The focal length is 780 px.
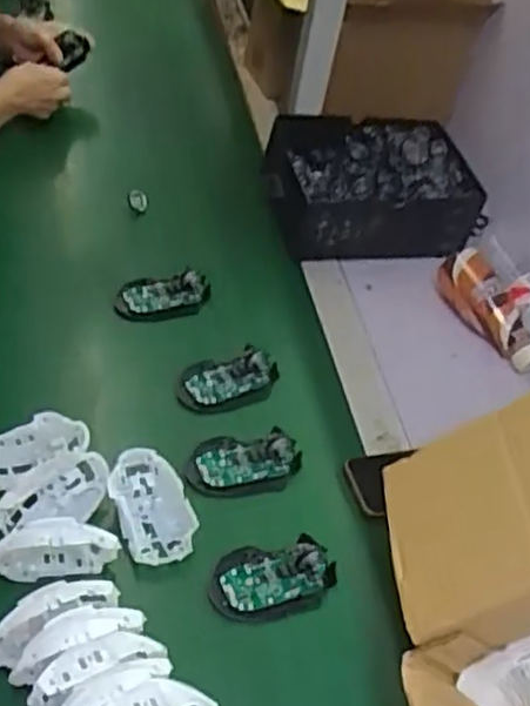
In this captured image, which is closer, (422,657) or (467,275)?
(422,657)

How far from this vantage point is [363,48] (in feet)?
3.815

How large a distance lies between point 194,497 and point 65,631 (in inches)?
8.63

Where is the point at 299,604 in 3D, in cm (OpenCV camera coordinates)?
(3.1, 22.3, 67.5)

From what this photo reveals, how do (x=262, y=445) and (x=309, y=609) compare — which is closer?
(x=309, y=609)

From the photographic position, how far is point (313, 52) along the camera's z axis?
1.054 metres

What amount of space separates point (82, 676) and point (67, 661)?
0.016 meters

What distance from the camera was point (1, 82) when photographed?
3.685 feet

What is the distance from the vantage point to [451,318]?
992mm

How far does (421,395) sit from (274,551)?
0.347 meters

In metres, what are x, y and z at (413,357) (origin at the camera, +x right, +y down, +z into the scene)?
(0.175, 0.013, 0.999)

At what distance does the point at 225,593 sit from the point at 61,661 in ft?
0.567

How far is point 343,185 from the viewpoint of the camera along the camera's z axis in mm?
1086

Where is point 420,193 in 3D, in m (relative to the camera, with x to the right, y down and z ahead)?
(0.182, -0.183, 1.047)

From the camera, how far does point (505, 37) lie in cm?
115.3

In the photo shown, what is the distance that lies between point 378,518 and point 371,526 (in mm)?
11

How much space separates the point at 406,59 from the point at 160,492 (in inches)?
29.22

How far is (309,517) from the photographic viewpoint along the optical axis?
0.737 meters

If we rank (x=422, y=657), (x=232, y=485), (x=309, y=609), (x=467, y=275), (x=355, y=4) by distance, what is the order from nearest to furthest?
(x=422, y=657)
(x=309, y=609)
(x=232, y=485)
(x=467, y=275)
(x=355, y=4)

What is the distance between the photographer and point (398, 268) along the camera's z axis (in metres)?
1.052

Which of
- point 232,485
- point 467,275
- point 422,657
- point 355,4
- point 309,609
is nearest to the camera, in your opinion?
point 422,657

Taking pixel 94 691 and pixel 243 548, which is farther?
pixel 243 548

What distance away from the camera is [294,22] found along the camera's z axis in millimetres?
1215
